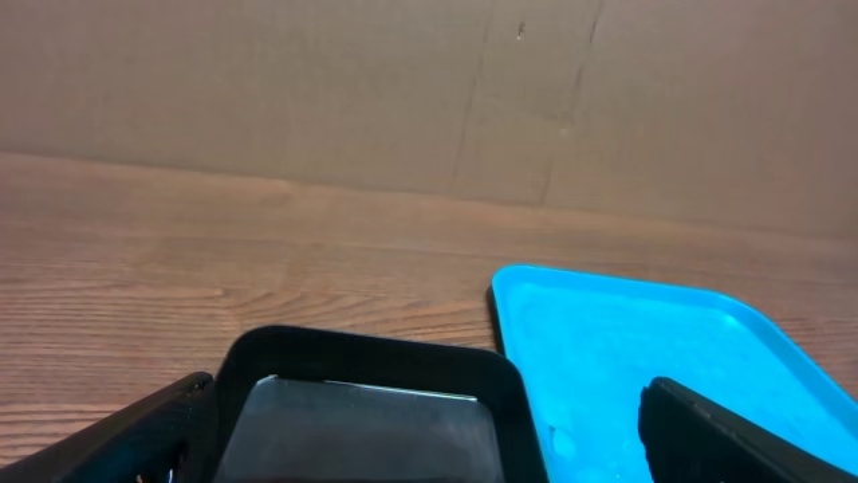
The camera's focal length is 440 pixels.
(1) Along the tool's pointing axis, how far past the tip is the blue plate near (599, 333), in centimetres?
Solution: Still 25.8 centimetres.
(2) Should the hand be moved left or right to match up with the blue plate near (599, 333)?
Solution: The blue plate near (599, 333)? right.
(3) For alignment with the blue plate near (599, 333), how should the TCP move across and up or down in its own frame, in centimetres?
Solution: You'd move 15.9 centimetres to the right and 18.3 centimetres down.
